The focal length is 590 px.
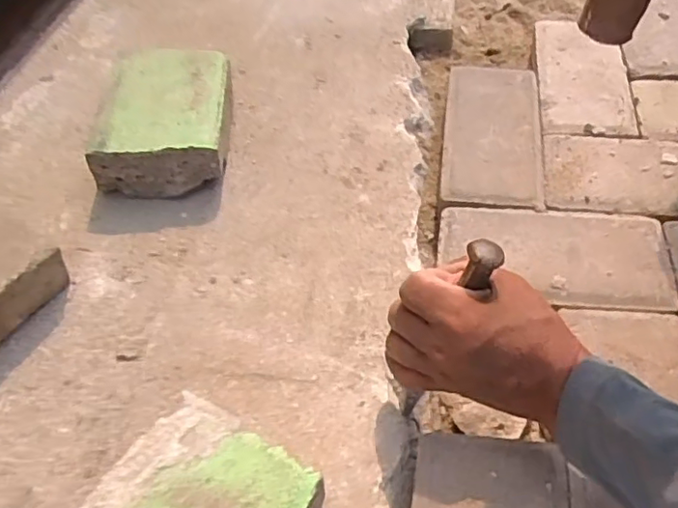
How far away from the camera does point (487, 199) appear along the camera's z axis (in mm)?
563

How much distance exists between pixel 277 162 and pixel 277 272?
4.99 inches

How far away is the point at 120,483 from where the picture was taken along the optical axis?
38.3cm

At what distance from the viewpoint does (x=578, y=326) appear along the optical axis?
18.72 inches

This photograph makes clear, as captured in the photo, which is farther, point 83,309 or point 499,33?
point 499,33

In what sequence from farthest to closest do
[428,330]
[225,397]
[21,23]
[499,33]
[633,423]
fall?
[499,33] > [21,23] > [225,397] > [428,330] > [633,423]

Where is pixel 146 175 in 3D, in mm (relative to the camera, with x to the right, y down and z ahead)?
(-165, -72, 544)

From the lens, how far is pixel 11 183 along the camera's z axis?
577mm

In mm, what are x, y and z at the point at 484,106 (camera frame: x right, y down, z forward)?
(164, -166, 638)

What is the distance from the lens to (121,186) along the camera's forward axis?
0.558 meters

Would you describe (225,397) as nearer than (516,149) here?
Yes

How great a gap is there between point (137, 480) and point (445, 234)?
30.9 cm

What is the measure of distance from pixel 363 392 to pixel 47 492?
0.215 metres

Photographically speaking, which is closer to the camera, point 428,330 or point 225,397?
point 428,330

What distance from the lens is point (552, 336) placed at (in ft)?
1.212

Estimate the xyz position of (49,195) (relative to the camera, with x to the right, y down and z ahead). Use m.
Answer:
(-0.253, -0.056, 0.570)

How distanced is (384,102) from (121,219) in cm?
29.3

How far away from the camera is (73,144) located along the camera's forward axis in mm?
602

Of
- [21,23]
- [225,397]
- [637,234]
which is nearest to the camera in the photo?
[225,397]

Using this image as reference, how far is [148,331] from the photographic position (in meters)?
0.503

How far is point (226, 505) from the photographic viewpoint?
0.374m

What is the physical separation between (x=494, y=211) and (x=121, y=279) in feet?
1.091

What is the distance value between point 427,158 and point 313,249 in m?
0.199
